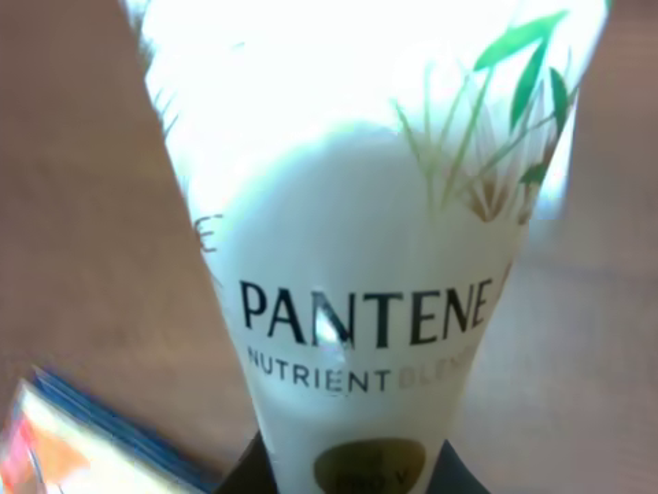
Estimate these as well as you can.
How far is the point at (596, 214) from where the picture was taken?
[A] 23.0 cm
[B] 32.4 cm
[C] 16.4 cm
[A]
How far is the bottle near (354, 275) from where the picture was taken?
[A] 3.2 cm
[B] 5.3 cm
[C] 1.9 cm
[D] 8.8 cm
[B]
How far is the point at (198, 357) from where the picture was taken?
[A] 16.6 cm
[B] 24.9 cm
[B]
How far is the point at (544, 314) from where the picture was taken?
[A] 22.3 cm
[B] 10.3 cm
[A]
